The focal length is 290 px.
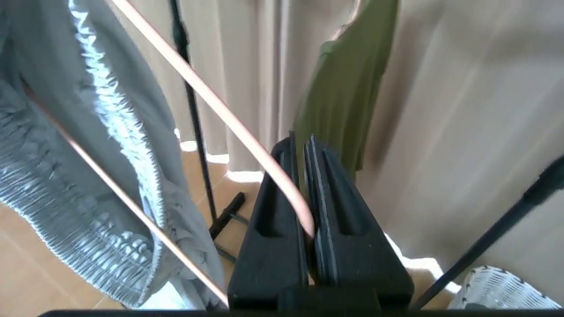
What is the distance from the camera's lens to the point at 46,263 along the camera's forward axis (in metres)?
1.097

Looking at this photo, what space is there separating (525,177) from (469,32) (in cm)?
40.7

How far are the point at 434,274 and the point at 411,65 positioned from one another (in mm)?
801

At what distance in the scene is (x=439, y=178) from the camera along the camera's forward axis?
0.809 m

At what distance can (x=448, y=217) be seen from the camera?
0.889 metres

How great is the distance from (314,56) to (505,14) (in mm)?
401

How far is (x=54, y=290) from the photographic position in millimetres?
1034

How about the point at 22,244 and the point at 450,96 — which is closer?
the point at 450,96

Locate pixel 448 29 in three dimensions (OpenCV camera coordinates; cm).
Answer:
(32.6, -24.7, 54.7)

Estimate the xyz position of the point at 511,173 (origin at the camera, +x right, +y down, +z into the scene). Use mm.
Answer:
(575, 40, 703)

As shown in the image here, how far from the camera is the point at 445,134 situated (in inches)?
27.93

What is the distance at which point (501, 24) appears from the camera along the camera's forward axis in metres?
0.508

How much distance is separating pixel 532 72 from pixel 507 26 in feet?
0.356

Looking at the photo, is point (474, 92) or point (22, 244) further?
point (22, 244)

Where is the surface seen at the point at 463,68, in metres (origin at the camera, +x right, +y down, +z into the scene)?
(0.379, -0.184, 0.585)

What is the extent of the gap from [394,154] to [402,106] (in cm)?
16.9

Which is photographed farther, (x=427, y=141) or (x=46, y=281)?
(x=46, y=281)

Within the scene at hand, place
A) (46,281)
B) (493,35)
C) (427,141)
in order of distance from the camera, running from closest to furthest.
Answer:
(493,35) < (427,141) < (46,281)

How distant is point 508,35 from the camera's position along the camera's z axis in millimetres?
516

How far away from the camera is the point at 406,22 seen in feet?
1.872

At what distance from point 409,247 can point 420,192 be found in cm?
31.3

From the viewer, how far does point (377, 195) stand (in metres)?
0.975

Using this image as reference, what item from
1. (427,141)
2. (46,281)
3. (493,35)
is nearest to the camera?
(493,35)
